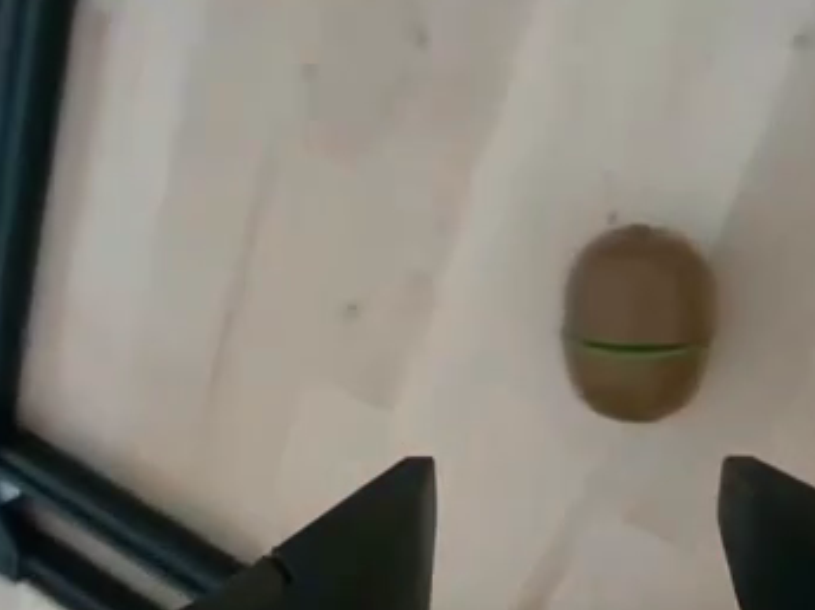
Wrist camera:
Give the horizontal offset in the image from the fingertips to the brown kiwi.
1) left: 30 millimetres
2) right: 30 millimetres
Answer: 2
If the end effector travels 170 millimetres straight along where it's pointed, does it stop short of the brown kiwi?
1) Yes
2) No
Answer: 2
